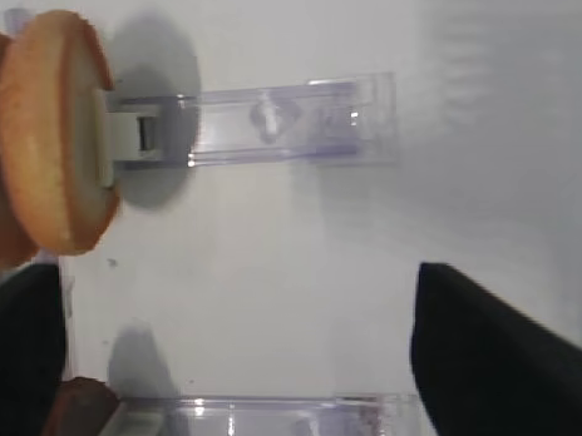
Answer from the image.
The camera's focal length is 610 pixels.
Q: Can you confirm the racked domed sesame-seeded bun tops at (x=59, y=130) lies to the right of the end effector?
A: no
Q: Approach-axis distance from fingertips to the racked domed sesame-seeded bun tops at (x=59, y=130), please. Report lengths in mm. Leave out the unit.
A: 83
